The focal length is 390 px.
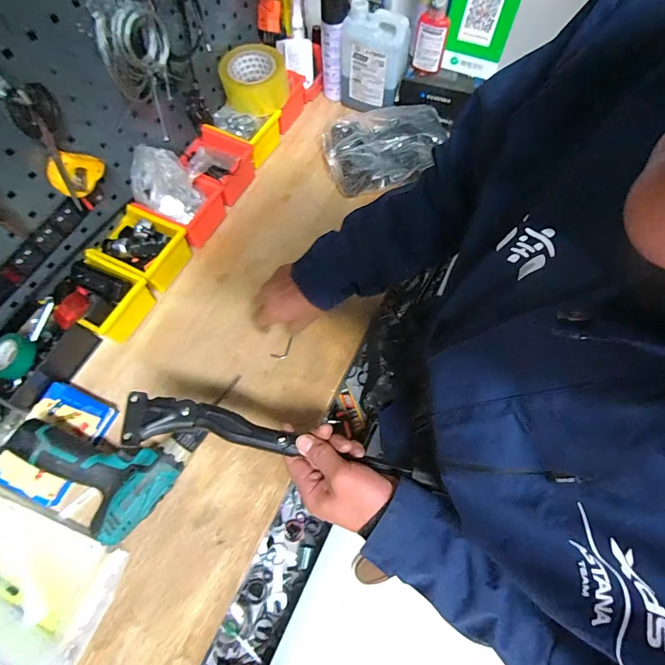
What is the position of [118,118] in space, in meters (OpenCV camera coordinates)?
(-0.336, -0.337, 0.620)

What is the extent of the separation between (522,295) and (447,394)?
103mm

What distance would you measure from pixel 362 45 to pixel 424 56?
0.117 metres

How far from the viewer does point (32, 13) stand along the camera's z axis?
46.1 centimetres

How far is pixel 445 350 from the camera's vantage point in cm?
32.7

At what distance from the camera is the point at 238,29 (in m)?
0.771

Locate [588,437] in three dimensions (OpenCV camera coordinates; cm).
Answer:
(14.2, 5.8, 20.9)

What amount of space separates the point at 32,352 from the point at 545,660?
681mm

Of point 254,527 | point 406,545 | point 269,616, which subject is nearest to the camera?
point 406,545

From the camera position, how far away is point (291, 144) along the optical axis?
805 mm

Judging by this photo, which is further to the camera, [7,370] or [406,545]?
[7,370]

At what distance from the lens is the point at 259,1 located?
2.472ft

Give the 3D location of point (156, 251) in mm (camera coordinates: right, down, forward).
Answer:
(-281, -130, 629)

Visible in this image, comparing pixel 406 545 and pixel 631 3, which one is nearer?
pixel 631 3

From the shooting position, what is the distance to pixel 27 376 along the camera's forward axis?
0.554 m

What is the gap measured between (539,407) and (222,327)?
1.690ft

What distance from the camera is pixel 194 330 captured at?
64.3 cm

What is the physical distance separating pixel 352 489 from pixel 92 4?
26.42 inches

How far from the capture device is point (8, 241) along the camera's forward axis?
0.528 metres

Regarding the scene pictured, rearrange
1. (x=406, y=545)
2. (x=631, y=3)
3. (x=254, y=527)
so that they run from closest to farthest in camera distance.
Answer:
(x=631, y=3), (x=406, y=545), (x=254, y=527)

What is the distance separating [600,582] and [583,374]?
11.9cm

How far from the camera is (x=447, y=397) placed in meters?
0.318

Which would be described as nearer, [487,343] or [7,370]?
[487,343]
